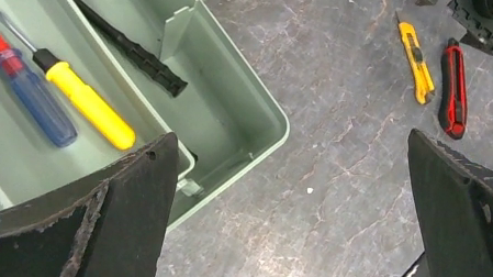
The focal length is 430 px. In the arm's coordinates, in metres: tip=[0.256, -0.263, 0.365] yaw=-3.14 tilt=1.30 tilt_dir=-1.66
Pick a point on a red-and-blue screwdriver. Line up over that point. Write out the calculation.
Red-and-blue screwdriver: at (26, 89)
Where the gripper would land: (187, 233)
Offset right in the picture ≈ -0.140 m
Offset up in the picture ≈ 0.082 m
Picture right, in the arm's axes = (cos(yaw), sin(yaw)) = (cos(-3.14), sin(-3.14)) = (-1.000, -0.002)
Picture up, in the arm's axes = (-sin(yaw), cos(yaw)) = (0.002, -1.000)
Move = offset right · picture right + offset up · picture up = -0.140 · (-1.000, -0.002) + 0.082 · (0.002, -1.000) = (0.140, -0.082) m
New position = tip + move = (0.256, -0.263) + (0.140, -0.082) = (0.396, -0.345) m
Length of the move = √(0.140² + (-0.082)²) = 0.162 m
Lined up before the move (within 0.02 m)? 0.162 ≥ 0.02, so no
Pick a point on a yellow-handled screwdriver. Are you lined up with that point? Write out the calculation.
Yellow-handled screwdriver: at (89, 106)
Where the gripper would land: (187, 233)
Offset right in the picture ≈ -0.096 m
Offset up in the picture ≈ 0.075 m
Picture right, in the arm's axes = (cos(yaw), sin(yaw)) = (cos(-3.14), sin(-3.14)) = (-1.000, -0.002)
Picture up, in the arm's axes = (-sin(yaw), cos(yaw)) = (0.002, -1.000)
Move = offset right · picture right + offset up · picture up = -0.096 · (-1.000, -0.002) + 0.075 · (0.002, -1.000) = (0.096, -0.075) m
New position = tip + move = (0.256, -0.263) + (0.096, -0.075) = (0.352, -0.338) m
Length of the move = √(0.096² + (-0.075)²) = 0.122 m
Lined up (within 0.02 m)? 0.122 ≥ 0.02, so no
